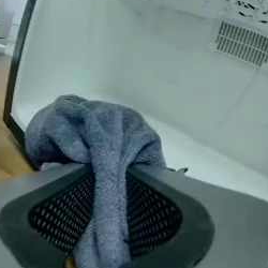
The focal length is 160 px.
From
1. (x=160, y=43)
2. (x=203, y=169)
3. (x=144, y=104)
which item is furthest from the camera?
(x=144, y=104)

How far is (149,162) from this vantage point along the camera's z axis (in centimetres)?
11.7

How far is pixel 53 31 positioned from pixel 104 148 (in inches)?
4.96

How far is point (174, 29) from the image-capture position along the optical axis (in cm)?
24.1

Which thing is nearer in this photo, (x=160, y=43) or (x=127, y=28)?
(x=127, y=28)

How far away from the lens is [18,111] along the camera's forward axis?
14.8 cm

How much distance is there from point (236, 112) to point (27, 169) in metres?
0.305

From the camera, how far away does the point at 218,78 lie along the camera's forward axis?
242mm

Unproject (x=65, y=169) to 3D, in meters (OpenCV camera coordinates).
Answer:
(-0.040, 0.023, 0.097)

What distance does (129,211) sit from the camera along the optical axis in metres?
0.110

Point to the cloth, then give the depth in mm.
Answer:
(86,134), 103 mm

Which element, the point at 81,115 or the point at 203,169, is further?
the point at 203,169

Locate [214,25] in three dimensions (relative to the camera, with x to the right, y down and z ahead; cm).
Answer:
(14.1, -16.7, 21.5)

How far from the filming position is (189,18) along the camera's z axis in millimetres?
225

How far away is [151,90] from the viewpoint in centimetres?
29.0

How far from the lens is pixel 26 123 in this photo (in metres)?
0.149

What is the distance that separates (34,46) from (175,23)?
0.235m

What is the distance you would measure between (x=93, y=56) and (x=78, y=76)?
0.036 meters
